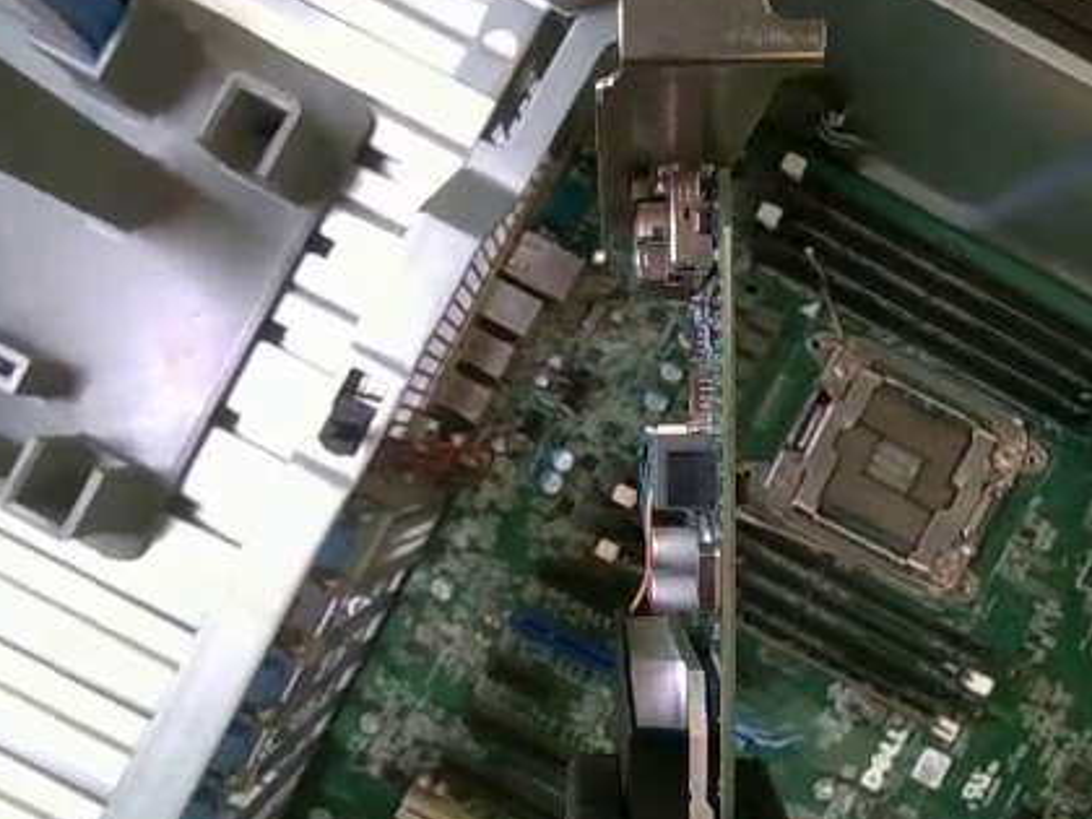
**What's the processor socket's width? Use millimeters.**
Probably around 82 millimeters.

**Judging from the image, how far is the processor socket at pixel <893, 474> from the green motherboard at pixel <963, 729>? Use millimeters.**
About 101 millimeters.

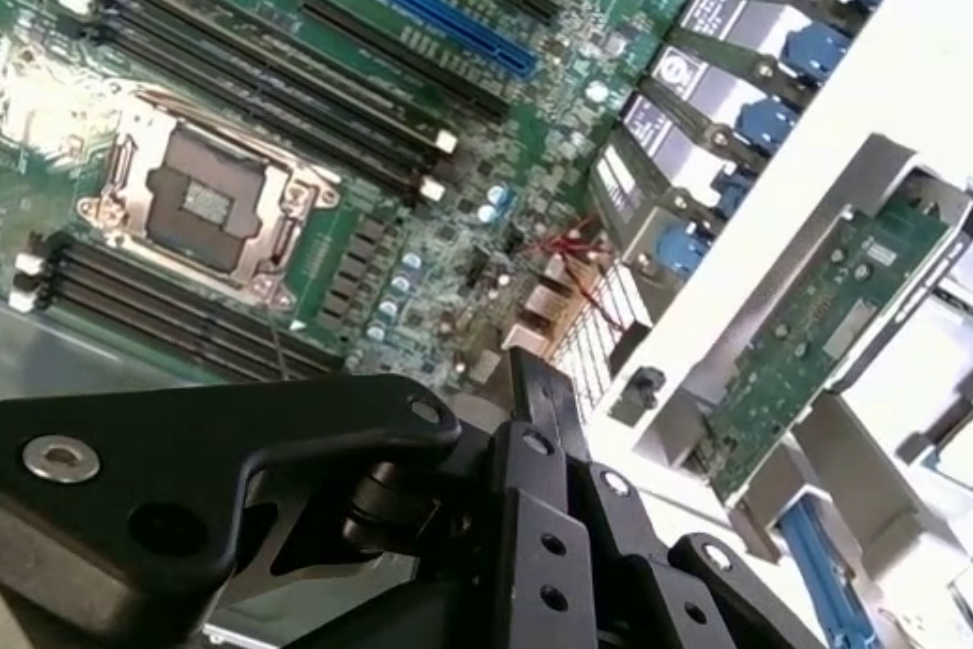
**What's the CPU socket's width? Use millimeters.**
Probably around 84 millimeters.

